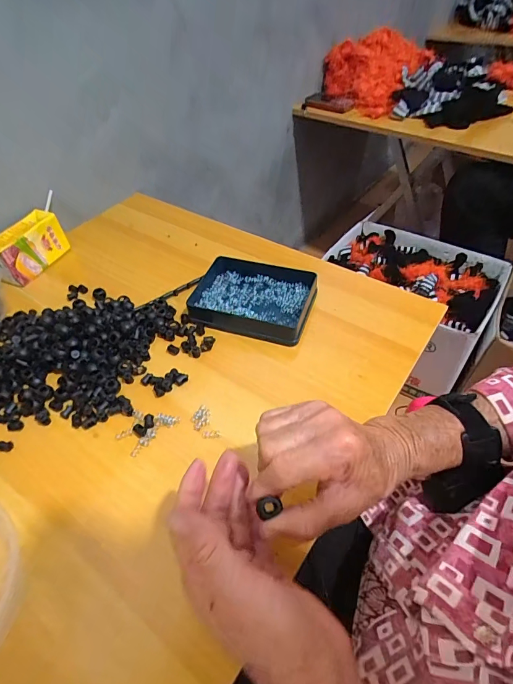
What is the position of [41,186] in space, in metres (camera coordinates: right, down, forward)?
(-0.335, -0.243, 0.591)

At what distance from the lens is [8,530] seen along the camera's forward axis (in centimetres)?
33.5

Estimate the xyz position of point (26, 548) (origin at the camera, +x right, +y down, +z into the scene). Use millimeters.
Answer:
(-197, 177, 325)

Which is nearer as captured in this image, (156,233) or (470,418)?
(470,418)

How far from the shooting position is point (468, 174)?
2.864 feet

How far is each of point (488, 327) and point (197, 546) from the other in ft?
2.628

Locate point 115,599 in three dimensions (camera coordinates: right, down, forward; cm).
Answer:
(-11.1, 20.3, 29.8)

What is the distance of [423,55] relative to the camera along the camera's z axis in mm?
1114

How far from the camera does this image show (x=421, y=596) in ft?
0.800

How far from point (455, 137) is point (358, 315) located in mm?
677

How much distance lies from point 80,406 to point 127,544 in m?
0.158

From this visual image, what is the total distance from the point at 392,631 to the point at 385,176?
1938mm

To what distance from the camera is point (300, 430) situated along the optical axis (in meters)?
0.260

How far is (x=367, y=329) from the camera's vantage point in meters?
0.475

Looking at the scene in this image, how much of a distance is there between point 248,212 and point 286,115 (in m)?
0.266

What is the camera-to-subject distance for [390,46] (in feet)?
3.330

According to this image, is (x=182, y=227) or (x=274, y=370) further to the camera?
(x=182, y=227)

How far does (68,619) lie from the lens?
0.289m

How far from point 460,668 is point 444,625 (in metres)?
0.021

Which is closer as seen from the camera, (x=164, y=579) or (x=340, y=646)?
(x=340, y=646)

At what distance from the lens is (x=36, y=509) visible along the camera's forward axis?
346 millimetres

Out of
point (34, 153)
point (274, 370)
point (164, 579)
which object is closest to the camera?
point (164, 579)

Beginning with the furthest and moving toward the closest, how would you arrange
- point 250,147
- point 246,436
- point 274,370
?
point 250,147, point 274,370, point 246,436
